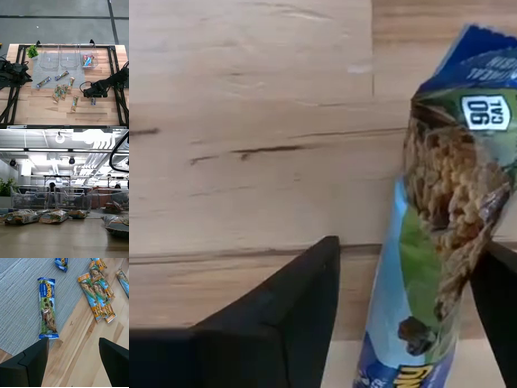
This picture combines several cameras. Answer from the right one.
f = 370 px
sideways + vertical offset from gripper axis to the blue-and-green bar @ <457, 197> Right by 0.7cm and up by 2.7cm.
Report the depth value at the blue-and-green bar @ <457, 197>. Approx. 7.5cm.
